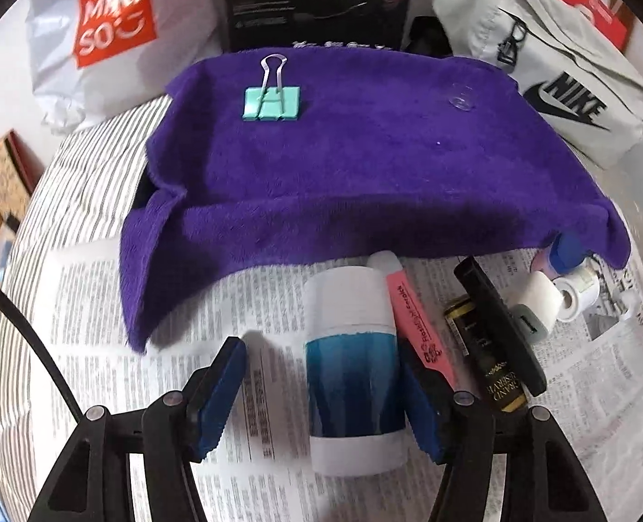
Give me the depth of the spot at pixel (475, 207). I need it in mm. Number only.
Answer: 119
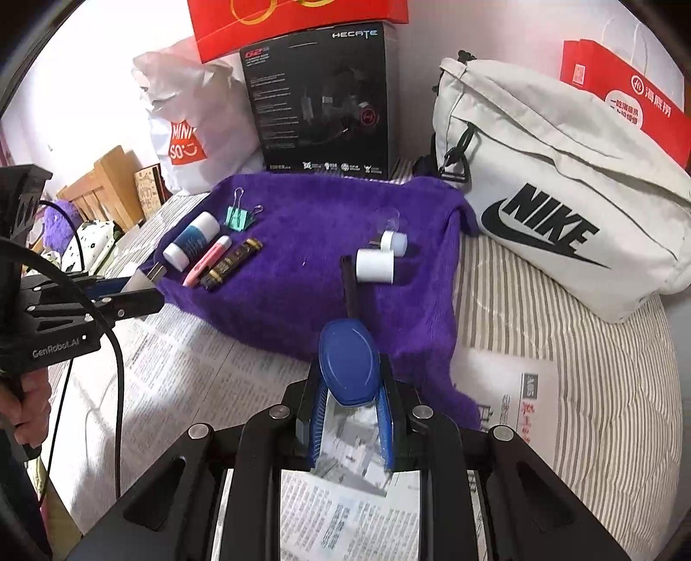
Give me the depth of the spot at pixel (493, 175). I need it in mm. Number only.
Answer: 207
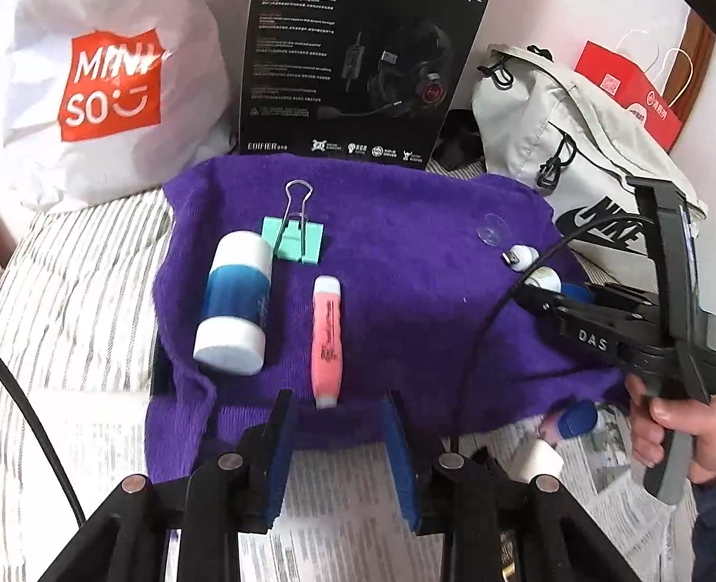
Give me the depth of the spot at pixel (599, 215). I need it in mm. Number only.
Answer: 285
